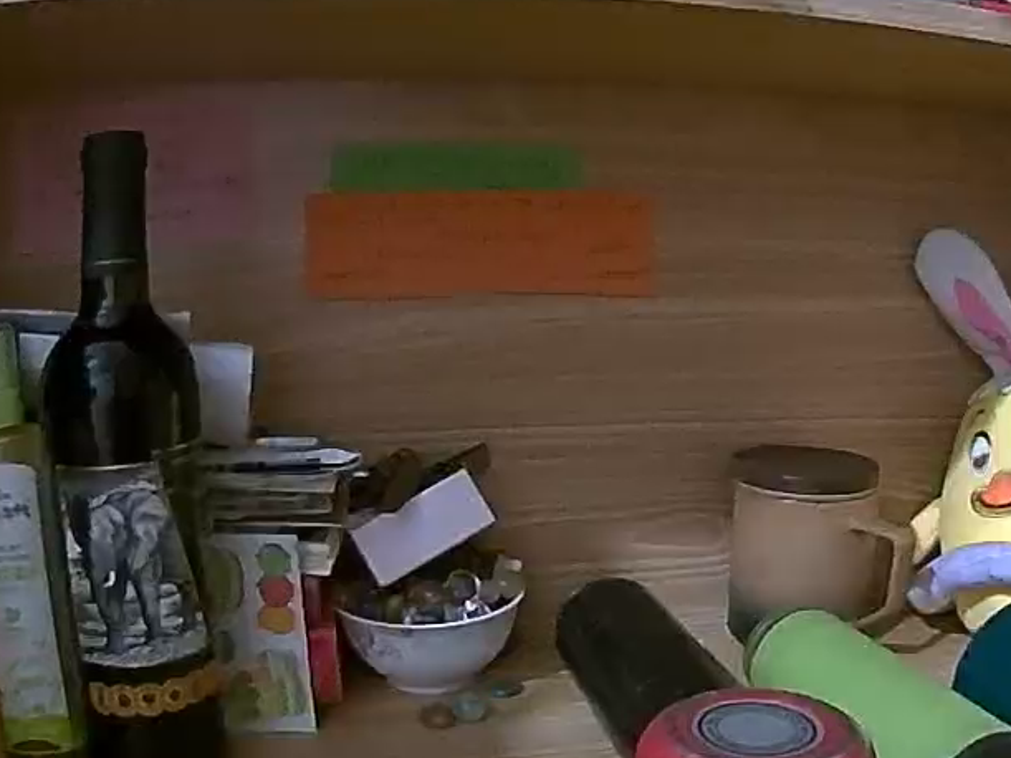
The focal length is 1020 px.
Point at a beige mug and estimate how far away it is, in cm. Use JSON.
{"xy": [803, 545], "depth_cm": 58.1}
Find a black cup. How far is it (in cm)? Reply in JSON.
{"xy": [637, 661], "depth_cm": 46.8}
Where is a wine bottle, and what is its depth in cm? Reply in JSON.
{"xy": [133, 503], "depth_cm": 37.8}
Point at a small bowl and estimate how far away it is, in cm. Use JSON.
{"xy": [436, 644], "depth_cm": 52.5}
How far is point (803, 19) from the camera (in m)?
0.382
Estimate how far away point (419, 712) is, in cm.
53.5
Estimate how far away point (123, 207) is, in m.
0.370
